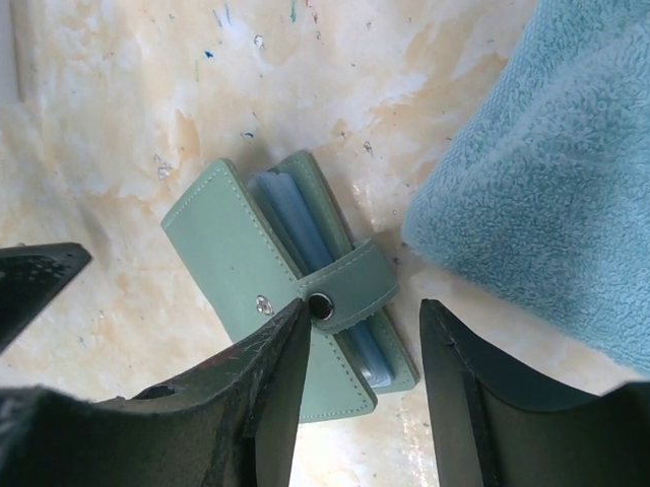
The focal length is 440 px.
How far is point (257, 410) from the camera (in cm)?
8.1
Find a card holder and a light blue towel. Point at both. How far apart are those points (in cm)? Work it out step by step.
Card holder: at (244, 268), depth: about 16.7 cm
Light blue towel: at (612, 198), depth: about 10.6 cm
Difference across the image: about 11.0 cm
Depth difference = 16.7 - 10.6 = 6.1 cm
Total distance = sqrt(difference across the image^2 + depth difference^2) = sqrt(11.0^2 + 6.1^2) = 12.6 cm
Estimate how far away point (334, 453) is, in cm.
21.9
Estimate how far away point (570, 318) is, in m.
0.128
